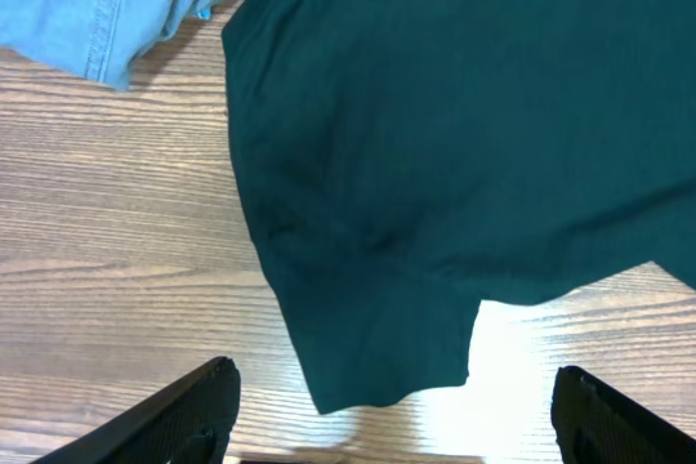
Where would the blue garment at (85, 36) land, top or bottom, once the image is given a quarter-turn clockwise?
Top.
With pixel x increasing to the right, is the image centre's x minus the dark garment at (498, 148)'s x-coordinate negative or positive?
Negative.
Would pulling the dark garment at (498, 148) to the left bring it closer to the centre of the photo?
Yes.
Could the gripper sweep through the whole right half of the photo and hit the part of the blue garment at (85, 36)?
No.
